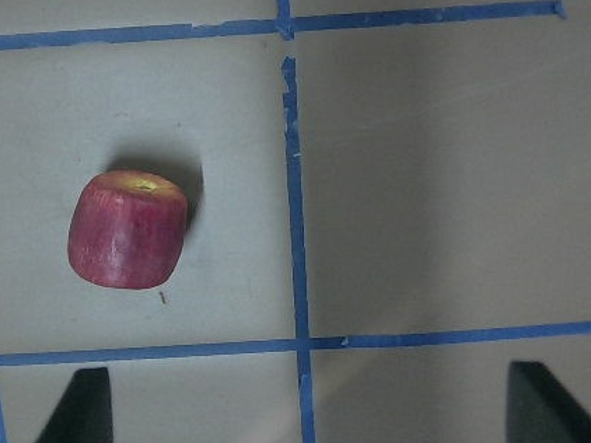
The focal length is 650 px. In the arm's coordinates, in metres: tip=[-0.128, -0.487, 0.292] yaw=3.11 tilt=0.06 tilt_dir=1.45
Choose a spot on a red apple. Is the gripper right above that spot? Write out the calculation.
Red apple: at (128, 226)
Going straight down, the gripper lands at: (277, 152)
Gap right in the image ≈ -0.093 m
Gap up in the image ≈ -0.032 m
Image right, in the arm's axes = (cos(yaw), sin(yaw)) = (cos(3.11), sin(3.11)) = (-1.000, 0.032)
Image up, in the arm's axes = (-sin(yaw), cos(yaw)) = (-0.032, -1.000)
Move = gap right · image right + gap up · image up = -0.093 · (-1.000, 0.032) + (-0.032) · (-0.032, -1.000) = (0.094, 0.029) m
Target = tip + move = (-0.128, -0.487) + (0.094, 0.029) = (-0.034, -0.458) m
Distance to move = √(0.094² + 0.029²) = 0.098 m
Lined up (within 0.02 m)? 0.098 ≥ 0.02, so no
